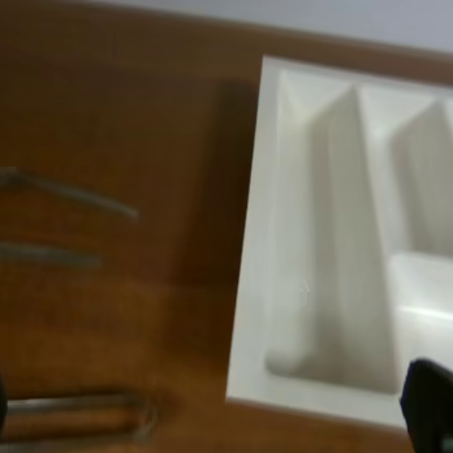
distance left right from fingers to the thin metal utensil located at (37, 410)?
Left 0.096 meters.
